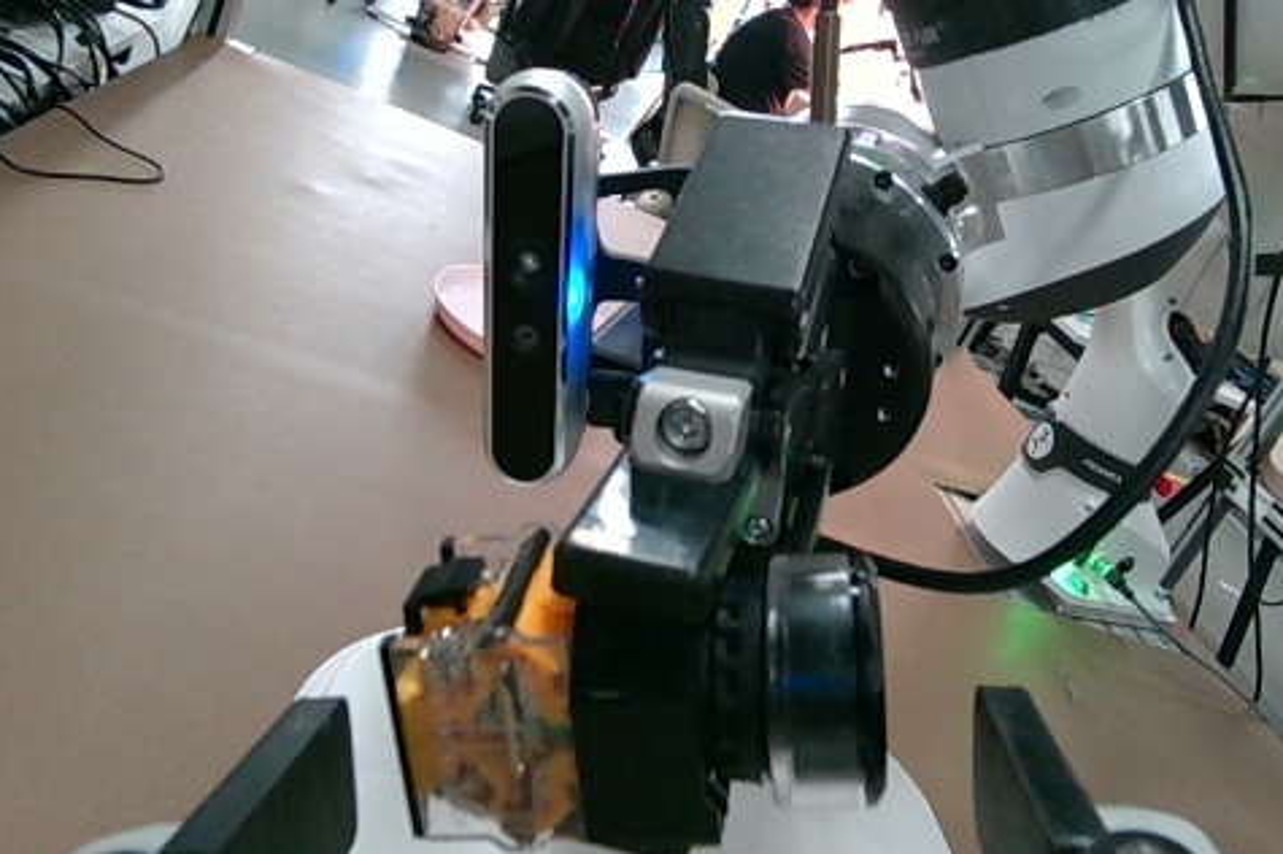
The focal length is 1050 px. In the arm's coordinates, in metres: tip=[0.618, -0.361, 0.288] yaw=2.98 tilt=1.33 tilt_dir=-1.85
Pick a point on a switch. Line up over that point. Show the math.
Switch: at (490, 722)
Going straight down, the gripper lands at: (603, 830)
Gap right in the image ~ -0.024 m
Gap up in the image ~ 0.008 m
Image right, in the arm's axes = (cos(yaw), sin(yaw)) = (cos(2.98), sin(2.98)) = (-0.987, 0.161)
Image up, in the arm's axes = (-sin(yaw), cos(yaw)) = (-0.161, -0.987)
Move = gap right * image right + gap up * image up = -0.024 * (-0.987, 0.161) + 0.008 * (-0.161, -0.987) = (0.022, -0.012) m
Goal = tip + move = (0.618, -0.361) + (0.022, -0.012) = (0.640, -0.373) m
Distance to move = sqrt(0.022**2 + (-0.012)**2) = 0.025 m
Lined up before moving (within 0.02 m)? 0.025 >= 0.02, so no
